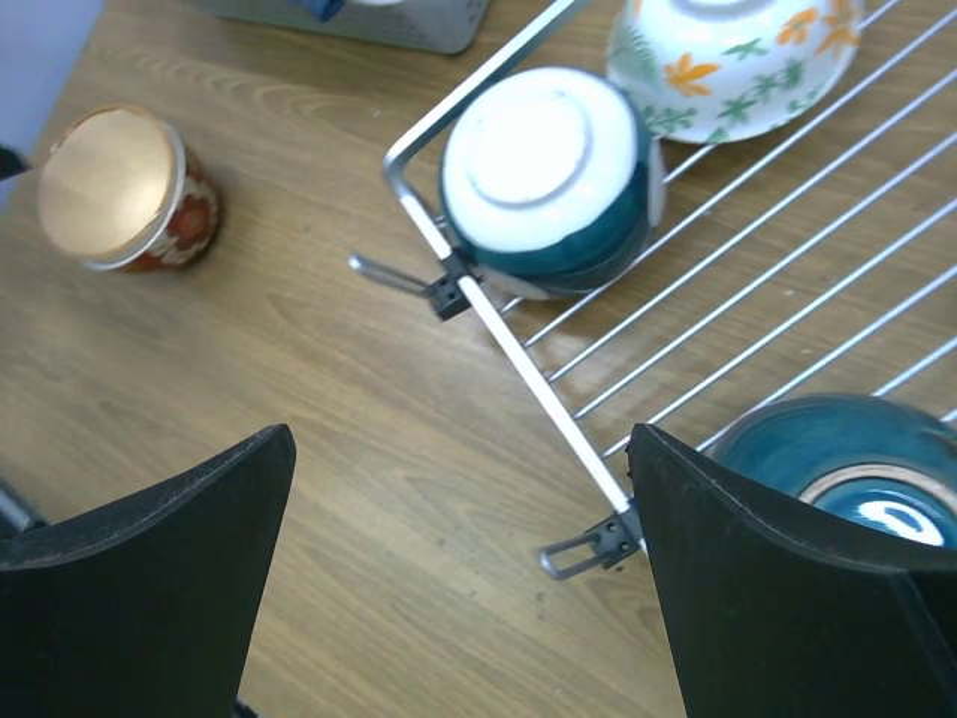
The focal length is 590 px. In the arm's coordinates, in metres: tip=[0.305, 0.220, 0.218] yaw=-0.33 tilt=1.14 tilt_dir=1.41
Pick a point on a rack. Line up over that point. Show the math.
Rack: pixel (613, 539)
Spot straight below the gripper: (591, 474)
Offset right in the picture: about 0.018 m
Offset up in the picture: about -0.032 m
Picture right, in the arm's axes = (cos(yaw), sin(yaw)) = (cos(-0.33), sin(-0.33)) = (0.946, -0.324)
Picture up, in the arm's axes = (-sin(yaw), cos(yaw)) = (0.324, 0.946)
Move = offset right * picture right + offset up * picture up = 0.018 * (0.946, -0.324) + (-0.032) * (0.324, 0.946) = (0.007, -0.036) m
Goal = tip + move = (0.305, 0.220) + (0.007, -0.036) = (0.312, 0.184) m
Length of the move = sqrt(0.007^2 + (-0.036)^2) = 0.037 m
Lined up before the move (within 0.02 m)? 0.037 >= 0.02, so no
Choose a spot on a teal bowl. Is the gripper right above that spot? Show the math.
Teal bowl: pixel (869, 459)
Spot straight below the gripper: (591, 474)
Offset right in the picture: about 0.111 m
Offset up in the picture: about -0.003 m
Picture right, in the arm's axes = (cos(yaw), sin(yaw)) = (cos(-0.33), sin(-0.33)) = (0.946, -0.324)
Picture up, in the arm's axes = (-sin(yaw), cos(yaw)) = (0.324, 0.946)
Move = offset right * picture right + offset up * picture up = 0.111 * (0.946, -0.324) + (-0.003) * (0.324, 0.946) = (0.104, -0.039) m
Goal = tip + move = (0.305, 0.220) + (0.104, -0.039) = (0.409, 0.181) m
Length of the move = sqrt(0.104^2 + (-0.039)^2) = 0.111 m
Lined up (within 0.02 m)? 0.111 >= 0.02, so no
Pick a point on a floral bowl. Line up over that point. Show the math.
Floral bowl: pixel (712, 71)
Spot straight below the gripper: (591, 474)
Offset right in the picture: about 0.080 m
Offset up in the picture: about 0.174 m
Picture right, in the arm's axes = (cos(yaw), sin(yaw)) = (cos(-0.33), sin(-0.33)) = (0.946, -0.324)
Picture up, in the arm's axes = (-sin(yaw), cos(yaw)) = (0.324, 0.946)
Move = offset right * picture right + offset up * picture up = 0.080 * (0.946, -0.324) + 0.174 * (0.324, 0.946) = (0.132, 0.139) m
Goal = tip + move = (0.305, 0.220) + (0.132, 0.139) = (0.437, 0.359) m
Length of the move = sqrt(0.132^2 + 0.139^2) = 0.192 m
Lined up before the move (within 0.02 m)? 0.192 >= 0.02, so no
